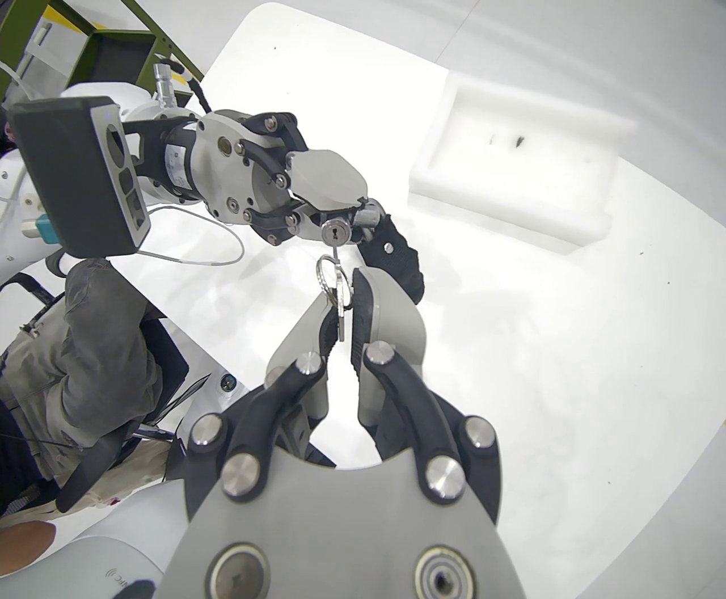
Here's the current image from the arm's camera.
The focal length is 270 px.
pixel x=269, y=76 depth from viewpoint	46.8 centimetres
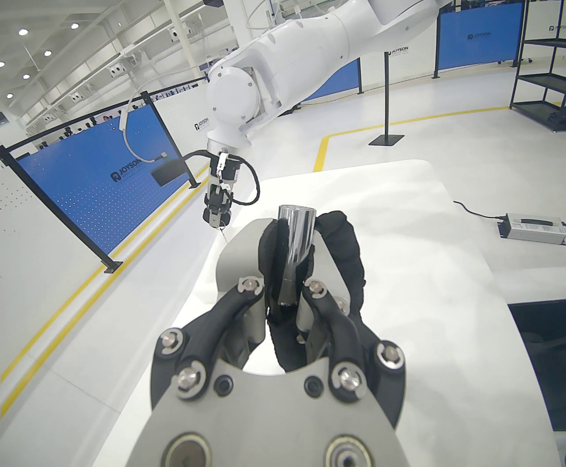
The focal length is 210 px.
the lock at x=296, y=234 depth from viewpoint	10.4 centimetres
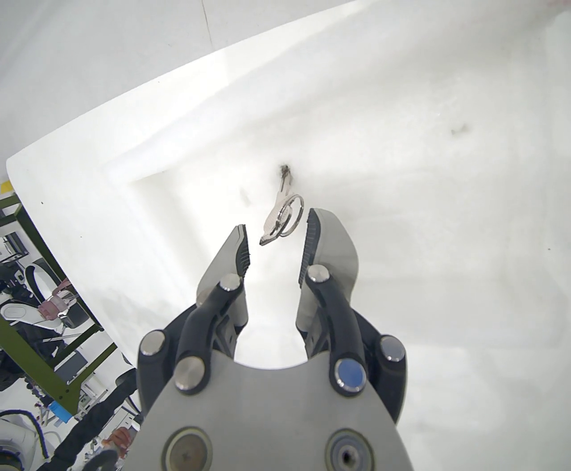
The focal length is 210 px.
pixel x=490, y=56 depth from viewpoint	7.5 centimetres
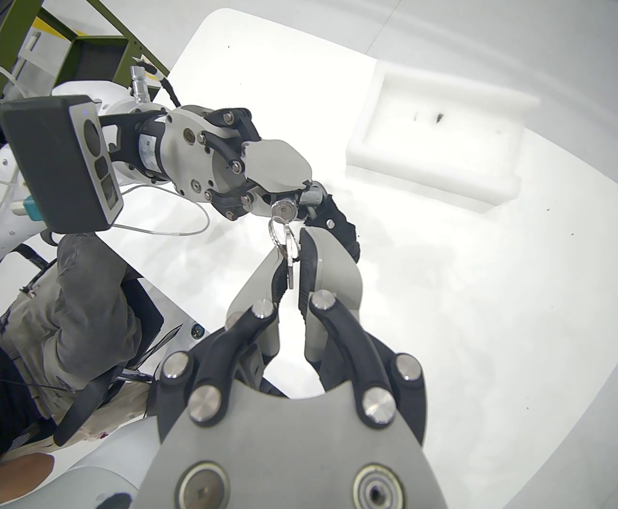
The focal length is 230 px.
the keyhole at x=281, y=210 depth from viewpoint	16.0 centimetres
